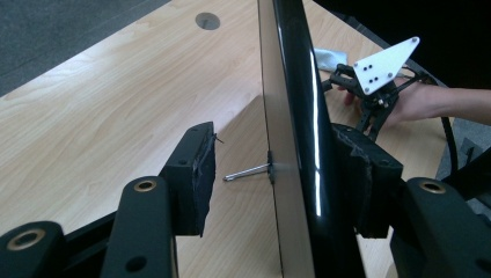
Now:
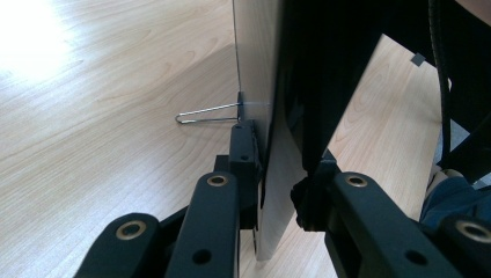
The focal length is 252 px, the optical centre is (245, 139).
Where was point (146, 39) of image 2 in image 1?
[194, 105]
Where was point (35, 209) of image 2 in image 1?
hidden
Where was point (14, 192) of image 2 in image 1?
hidden
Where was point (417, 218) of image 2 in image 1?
hidden
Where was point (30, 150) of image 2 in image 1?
hidden
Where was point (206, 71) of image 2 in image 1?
[244, 129]
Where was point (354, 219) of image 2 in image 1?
on the gripper
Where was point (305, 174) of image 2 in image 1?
on the gripper
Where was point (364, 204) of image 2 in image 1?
on the gripper
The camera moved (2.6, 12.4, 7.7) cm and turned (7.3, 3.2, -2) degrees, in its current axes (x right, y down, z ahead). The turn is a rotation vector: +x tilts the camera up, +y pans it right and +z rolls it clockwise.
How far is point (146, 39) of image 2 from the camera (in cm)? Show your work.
Same point in image 1: (194, 105)
Lens distortion: small
With the camera's turn undone = (194, 105) rotated by (-7.3, -3.2, 2) degrees = (180, 135)
Shift in y = 135 - 39 = 96 px
Pixels from centre = 135 - 139 = -4 px
Depth = (focal length * move down - pixels from centre * move ahead) / shift = (252 * 12.4 - (-4) * 7.7) / 96 = (3124.8 - (-30.8)) / 96 = 3155.6 / 96 = 32.9 cm
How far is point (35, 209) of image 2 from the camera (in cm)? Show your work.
Same point in image 1: hidden, so can't triangulate
Depth by eye ~ 19.5 cm
